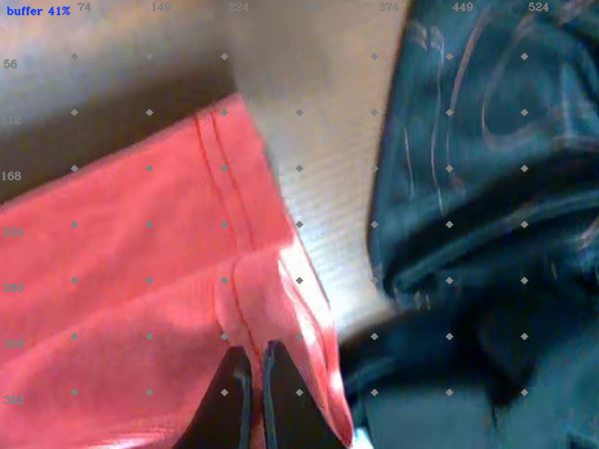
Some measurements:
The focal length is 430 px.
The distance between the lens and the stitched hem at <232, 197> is seventeen centimetres.
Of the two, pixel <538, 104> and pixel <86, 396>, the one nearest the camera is pixel <86, 396>.
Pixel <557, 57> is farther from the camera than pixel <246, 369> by eleven centimetres.
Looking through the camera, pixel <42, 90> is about fourteen centimetres away.
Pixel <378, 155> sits nineteen centimetres from the camera.
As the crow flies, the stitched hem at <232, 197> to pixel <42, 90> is eight centimetres.
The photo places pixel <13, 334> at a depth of sixteen centimetres.
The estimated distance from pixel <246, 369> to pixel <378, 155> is thirteen centimetres.
